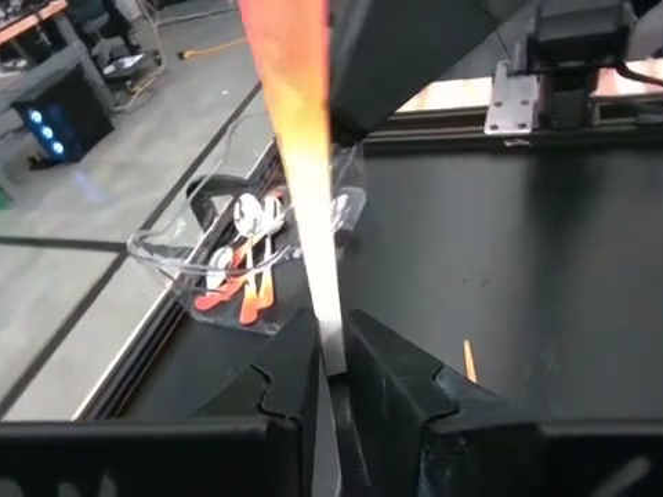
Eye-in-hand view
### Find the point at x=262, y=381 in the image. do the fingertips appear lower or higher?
higher

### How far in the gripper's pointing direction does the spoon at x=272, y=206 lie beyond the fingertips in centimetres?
43.3 centimetres

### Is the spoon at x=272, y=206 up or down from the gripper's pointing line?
down

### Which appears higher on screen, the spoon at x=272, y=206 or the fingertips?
the spoon at x=272, y=206

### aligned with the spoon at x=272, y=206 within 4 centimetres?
no

